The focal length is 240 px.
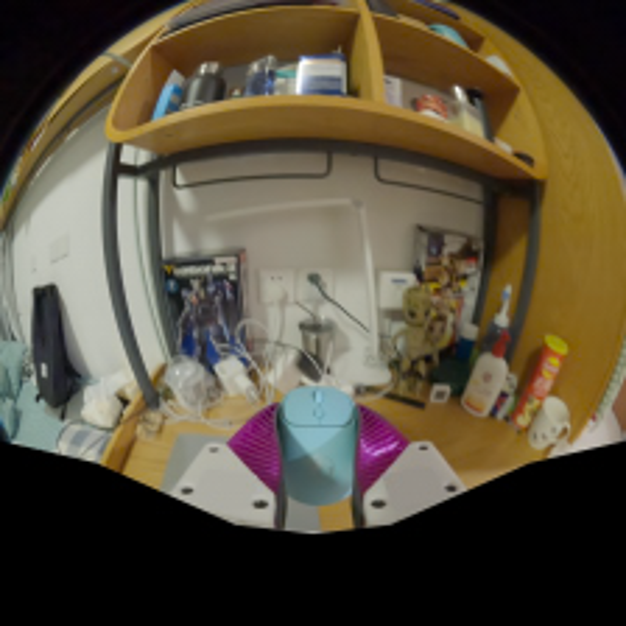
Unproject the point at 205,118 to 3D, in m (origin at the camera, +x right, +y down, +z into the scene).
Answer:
(-0.143, -0.255, 0.218)

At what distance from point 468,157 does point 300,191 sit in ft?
1.23

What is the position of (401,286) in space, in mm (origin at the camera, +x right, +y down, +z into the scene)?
(210, -62, 562)

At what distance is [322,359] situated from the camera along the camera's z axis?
1.797 ft

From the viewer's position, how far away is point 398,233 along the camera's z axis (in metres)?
0.56

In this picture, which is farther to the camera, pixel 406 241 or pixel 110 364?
pixel 110 364

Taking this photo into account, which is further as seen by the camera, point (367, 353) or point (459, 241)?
point (367, 353)

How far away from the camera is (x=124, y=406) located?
535 mm

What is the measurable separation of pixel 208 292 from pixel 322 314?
0.29 metres

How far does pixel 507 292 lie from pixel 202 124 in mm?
676

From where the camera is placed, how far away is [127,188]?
1.355ft

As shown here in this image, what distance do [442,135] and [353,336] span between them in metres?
0.53

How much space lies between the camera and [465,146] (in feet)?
0.87

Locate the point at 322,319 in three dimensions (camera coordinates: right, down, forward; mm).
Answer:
(23, 19, 604)

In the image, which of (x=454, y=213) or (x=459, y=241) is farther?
(x=454, y=213)

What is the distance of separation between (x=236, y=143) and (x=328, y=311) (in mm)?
446

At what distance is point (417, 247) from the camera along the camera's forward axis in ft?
1.81

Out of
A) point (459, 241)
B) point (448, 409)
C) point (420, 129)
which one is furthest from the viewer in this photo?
point (459, 241)

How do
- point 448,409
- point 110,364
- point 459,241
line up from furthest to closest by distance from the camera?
point 110,364 > point 459,241 > point 448,409

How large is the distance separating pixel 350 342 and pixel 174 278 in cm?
48.0

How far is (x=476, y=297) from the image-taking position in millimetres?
573

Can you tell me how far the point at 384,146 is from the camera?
0.36 metres

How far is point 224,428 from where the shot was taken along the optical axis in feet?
1.39
